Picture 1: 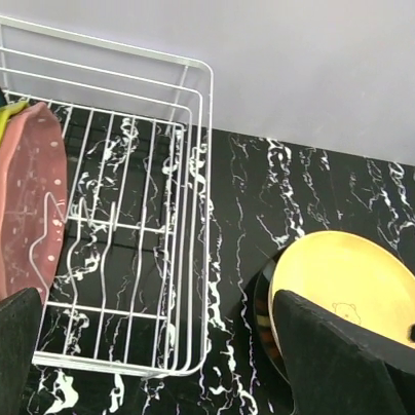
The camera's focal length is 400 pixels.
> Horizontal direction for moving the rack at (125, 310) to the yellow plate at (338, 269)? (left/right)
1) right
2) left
1)
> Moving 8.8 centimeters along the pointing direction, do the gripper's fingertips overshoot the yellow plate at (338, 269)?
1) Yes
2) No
2)
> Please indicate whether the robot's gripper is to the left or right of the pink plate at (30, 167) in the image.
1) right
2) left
1)
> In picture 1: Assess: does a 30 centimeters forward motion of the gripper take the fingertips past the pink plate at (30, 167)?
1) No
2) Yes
2)
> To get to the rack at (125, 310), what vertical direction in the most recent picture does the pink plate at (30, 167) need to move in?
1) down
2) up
1)
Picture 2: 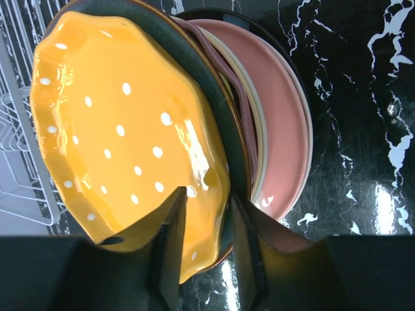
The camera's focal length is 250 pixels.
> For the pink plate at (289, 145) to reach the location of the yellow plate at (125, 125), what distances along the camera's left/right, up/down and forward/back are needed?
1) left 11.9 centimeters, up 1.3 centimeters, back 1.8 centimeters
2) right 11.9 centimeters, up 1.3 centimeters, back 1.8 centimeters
1)
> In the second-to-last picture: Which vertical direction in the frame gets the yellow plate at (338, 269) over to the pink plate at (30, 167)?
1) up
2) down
1)
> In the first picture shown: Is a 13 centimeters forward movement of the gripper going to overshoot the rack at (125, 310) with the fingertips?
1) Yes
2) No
2)
